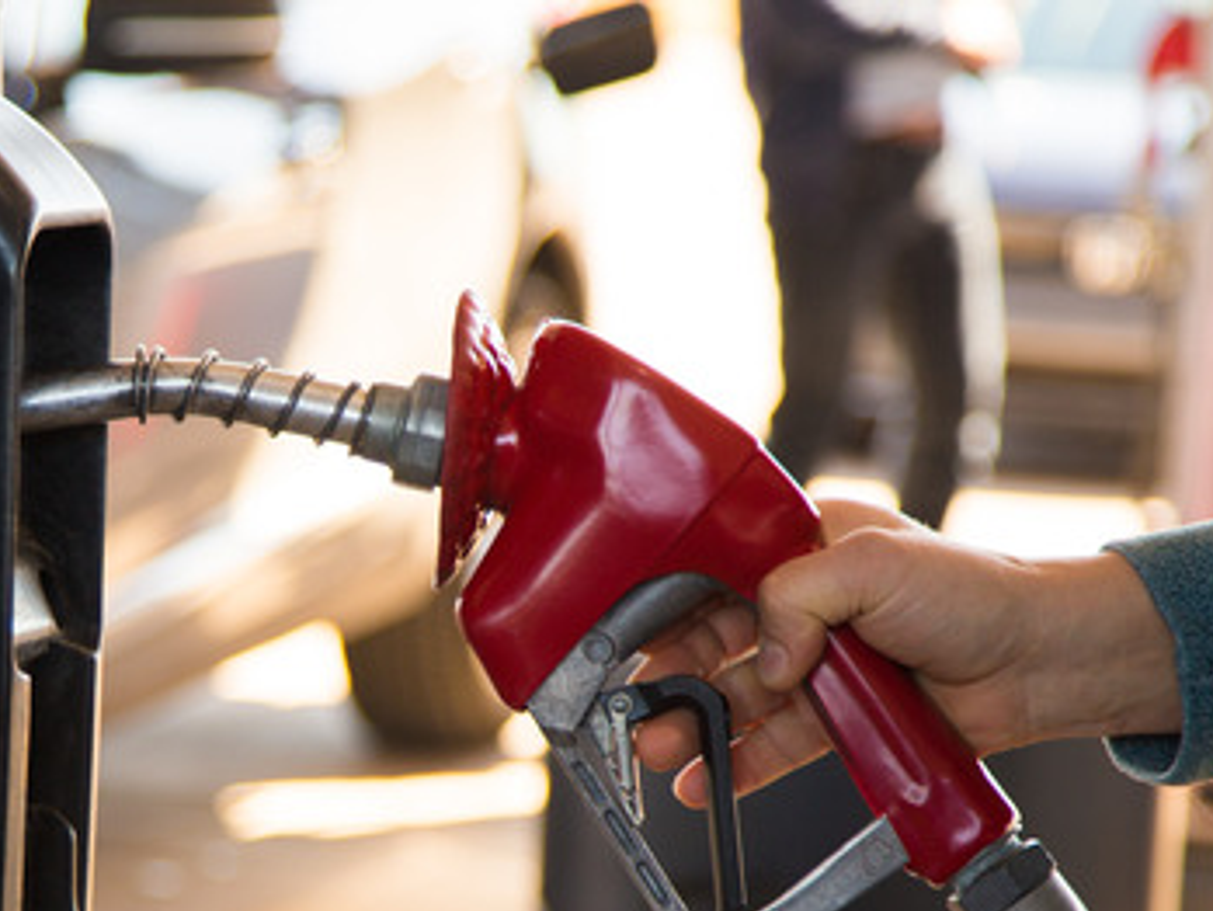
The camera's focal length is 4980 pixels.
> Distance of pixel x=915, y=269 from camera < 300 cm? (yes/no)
no
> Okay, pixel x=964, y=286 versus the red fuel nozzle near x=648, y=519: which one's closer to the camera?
the red fuel nozzle near x=648, y=519
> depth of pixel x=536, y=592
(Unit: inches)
roughly 72.4 in
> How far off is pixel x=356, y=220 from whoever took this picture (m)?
roughly 4.291 m
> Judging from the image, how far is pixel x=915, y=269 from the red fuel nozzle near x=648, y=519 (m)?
roughly 3.509 m
